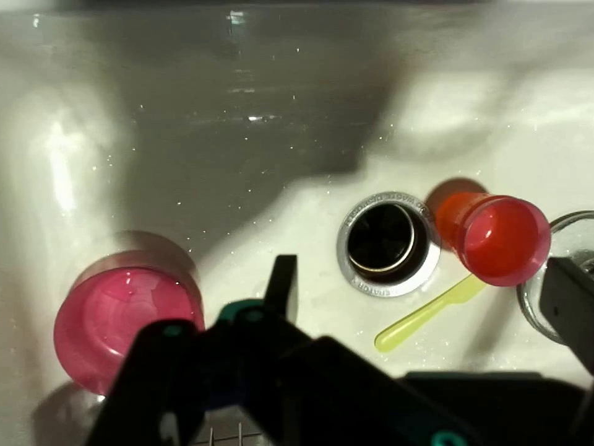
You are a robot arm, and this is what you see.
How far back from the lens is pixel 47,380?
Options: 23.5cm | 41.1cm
41.1cm
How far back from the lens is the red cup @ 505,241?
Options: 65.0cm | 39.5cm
39.5cm
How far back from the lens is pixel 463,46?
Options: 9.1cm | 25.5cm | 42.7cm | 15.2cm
42.7cm
